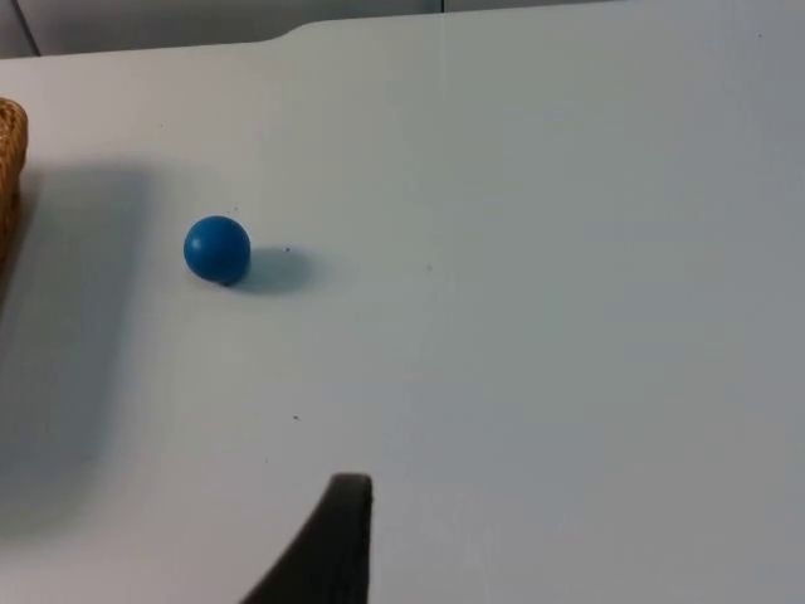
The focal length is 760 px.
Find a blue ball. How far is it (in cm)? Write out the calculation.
Location: (216, 242)
Edges: (184, 251), (249, 251)
Apparent size = 249 - 184 = 65 px
True size ~ 4.1 cm
Distance = focal length * true size / apparent size = 760 * 4.1 / 65 = 47.9 cm
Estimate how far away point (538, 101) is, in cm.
63.9
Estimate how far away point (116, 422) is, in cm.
44.9
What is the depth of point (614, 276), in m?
0.511
